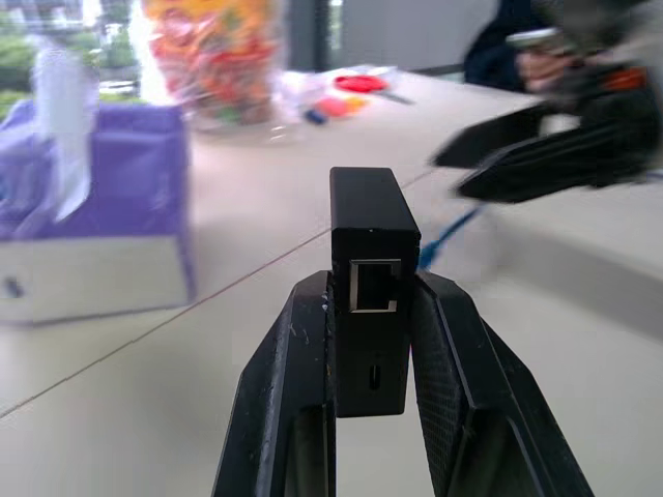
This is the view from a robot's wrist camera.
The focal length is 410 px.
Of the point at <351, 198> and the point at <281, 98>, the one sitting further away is the point at <281, 98>.
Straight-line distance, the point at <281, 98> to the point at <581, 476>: 43.5 cm.
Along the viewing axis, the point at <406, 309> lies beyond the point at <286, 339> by 2.3 cm.
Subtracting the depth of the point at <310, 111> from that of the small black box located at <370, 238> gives -36.2 cm.
